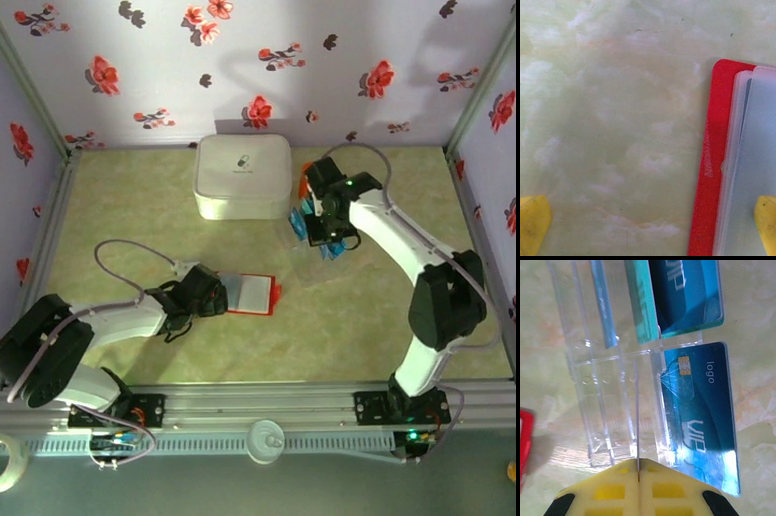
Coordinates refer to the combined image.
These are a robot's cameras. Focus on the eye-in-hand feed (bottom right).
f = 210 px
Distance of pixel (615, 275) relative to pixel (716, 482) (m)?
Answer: Approximately 0.191 m
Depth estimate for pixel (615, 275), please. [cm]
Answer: Approximately 19.5 cm
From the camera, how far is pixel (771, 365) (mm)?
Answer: Approximately 220 mm
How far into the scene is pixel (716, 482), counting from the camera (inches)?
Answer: Approximately 4.9 in
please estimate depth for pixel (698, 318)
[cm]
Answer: Approximately 10.9 cm
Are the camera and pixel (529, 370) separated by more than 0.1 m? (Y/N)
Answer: Y
